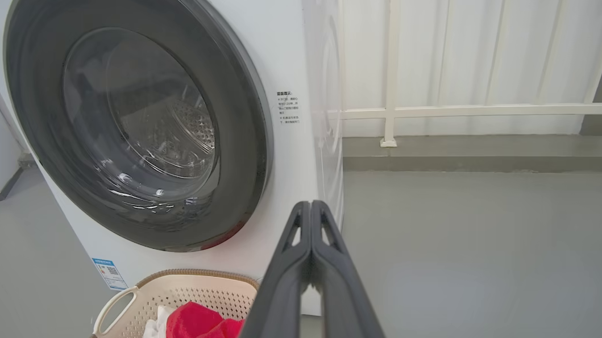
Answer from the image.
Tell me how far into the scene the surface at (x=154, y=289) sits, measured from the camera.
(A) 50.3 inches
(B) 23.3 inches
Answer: B
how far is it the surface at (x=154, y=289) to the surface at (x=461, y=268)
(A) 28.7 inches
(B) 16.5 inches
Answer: A
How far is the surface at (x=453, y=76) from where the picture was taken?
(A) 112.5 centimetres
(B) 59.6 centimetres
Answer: A
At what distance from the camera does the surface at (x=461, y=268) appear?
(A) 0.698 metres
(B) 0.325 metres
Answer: A
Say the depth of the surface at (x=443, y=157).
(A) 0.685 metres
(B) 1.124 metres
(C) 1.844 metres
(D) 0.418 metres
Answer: B
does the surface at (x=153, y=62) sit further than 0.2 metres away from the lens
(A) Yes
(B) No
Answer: A
